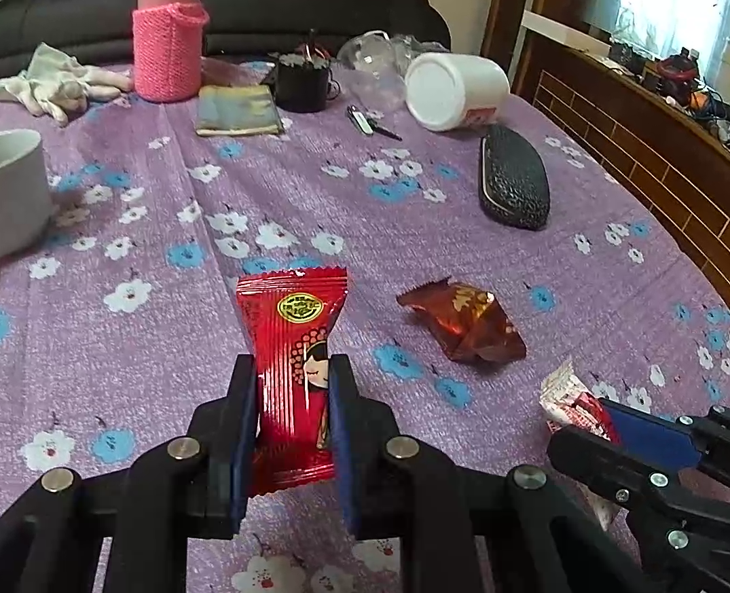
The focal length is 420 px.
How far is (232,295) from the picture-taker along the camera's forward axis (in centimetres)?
22.1

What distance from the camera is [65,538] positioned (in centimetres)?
4.9

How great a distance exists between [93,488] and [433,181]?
341 millimetres

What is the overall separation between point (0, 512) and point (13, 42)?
58.09 inches

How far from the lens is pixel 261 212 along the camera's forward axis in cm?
27.3

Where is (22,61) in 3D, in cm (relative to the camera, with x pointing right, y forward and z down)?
(-106.9, 83.1, -74.4)

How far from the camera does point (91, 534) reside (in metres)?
0.060

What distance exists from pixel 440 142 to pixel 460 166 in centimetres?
4.6

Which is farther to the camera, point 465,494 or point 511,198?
point 511,198

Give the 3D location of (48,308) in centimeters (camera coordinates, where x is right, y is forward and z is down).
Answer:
(-17.5, 18.5, 1.1)

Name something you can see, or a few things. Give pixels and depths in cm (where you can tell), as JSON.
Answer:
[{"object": "tipped white jar", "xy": [455, 88], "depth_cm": 38.8}, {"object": "black cup", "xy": [303, 79], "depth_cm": 39.7}, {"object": "bright red snack packet", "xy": [294, 344], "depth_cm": 11.7}, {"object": "wooden cabinet", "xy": [703, 180]}, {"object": "dark red foil packet", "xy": [462, 320], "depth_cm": 21.9}, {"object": "pink knitted bottle", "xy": [167, 30], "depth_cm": 33.0}]

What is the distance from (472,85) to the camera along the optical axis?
391 mm

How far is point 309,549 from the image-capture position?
145 millimetres

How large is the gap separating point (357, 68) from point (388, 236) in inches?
10.17

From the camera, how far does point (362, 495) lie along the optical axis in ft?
0.249

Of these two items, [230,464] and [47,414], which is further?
[47,414]

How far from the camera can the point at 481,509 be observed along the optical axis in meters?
0.074

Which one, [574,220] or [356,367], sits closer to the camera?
[356,367]
